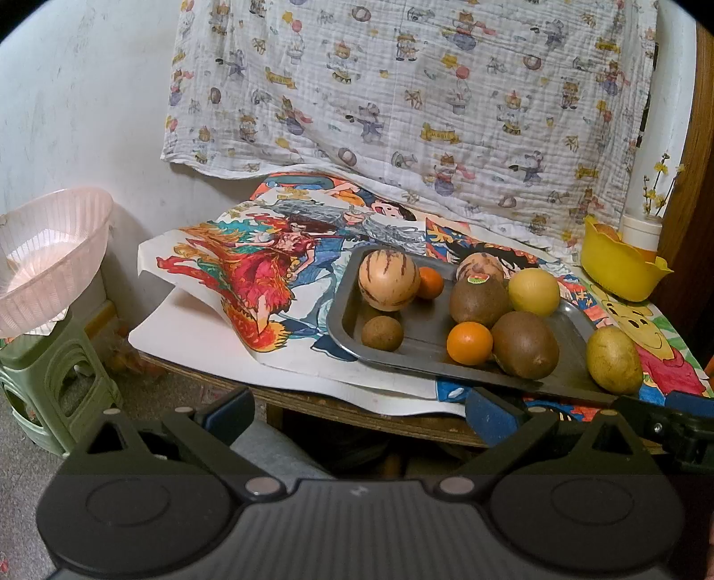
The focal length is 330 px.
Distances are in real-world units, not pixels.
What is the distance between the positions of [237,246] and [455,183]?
41.6 centimetres

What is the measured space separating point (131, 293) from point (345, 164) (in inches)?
30.24

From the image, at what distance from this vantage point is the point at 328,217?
17.95 inches

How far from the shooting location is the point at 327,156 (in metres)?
0.568

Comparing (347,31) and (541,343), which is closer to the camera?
(541,343)

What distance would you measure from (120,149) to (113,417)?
0.885 meters

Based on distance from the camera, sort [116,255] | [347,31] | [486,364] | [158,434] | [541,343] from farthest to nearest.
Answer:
[116,255] → [347,31] → [486,364] → [541,343] → [158,434]

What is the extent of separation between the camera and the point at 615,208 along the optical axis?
532 mm

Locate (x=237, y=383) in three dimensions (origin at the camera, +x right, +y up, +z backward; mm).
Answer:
(-79, -47, -198)

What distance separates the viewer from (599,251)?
0.469m

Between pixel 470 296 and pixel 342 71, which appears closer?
pixel 470 296

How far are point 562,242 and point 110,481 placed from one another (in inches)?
29.57

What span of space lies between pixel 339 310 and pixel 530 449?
0.198 metres

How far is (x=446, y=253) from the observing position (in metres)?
0.444

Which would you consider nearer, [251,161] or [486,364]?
[486,364]

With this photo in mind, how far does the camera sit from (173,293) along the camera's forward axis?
0.252 meters

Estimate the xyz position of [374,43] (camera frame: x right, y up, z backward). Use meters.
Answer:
(0.025, 0.467, -0.439)

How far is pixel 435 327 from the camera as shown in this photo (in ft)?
0.938

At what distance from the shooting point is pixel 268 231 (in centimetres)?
36.1

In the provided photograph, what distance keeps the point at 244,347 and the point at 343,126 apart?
478 mm

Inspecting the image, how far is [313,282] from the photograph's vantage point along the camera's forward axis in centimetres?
30.9

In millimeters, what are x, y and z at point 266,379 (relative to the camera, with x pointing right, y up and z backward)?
(-60, -44, -202)

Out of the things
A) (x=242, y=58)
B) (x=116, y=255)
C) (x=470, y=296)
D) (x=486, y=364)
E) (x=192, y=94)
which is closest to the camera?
(x=486, y=364)
